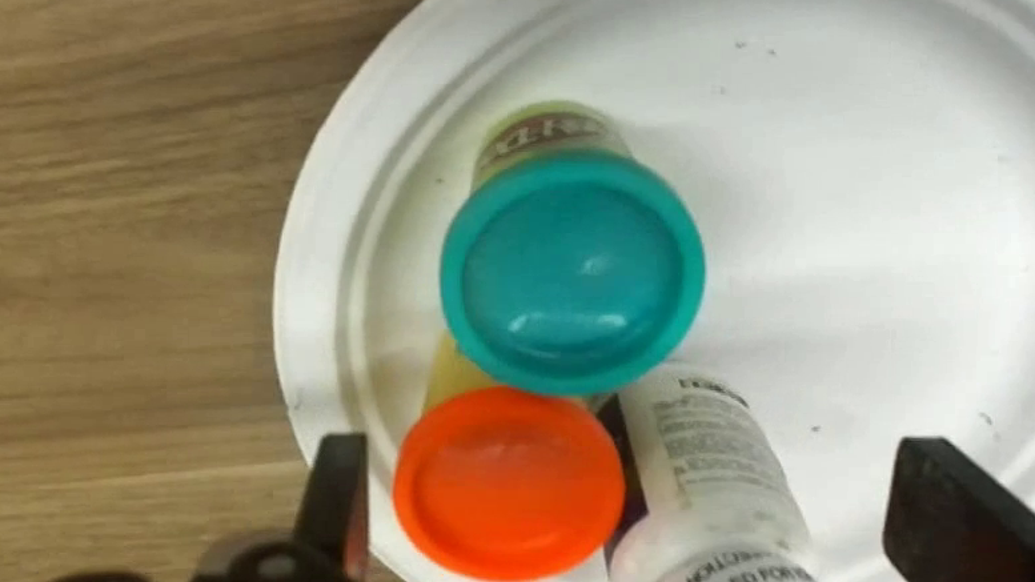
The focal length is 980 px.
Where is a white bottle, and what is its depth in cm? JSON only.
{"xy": [715, 469], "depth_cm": 22.0}
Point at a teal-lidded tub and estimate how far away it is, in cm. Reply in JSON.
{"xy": [572, 271], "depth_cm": 18.8}
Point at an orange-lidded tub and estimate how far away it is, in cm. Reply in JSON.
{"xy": [512, 482], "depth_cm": 21.4}
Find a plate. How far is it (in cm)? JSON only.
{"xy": [950, 117], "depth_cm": 22.1}
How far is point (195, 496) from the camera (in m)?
0.288
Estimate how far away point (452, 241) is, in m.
0.182
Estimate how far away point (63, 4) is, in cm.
21.4
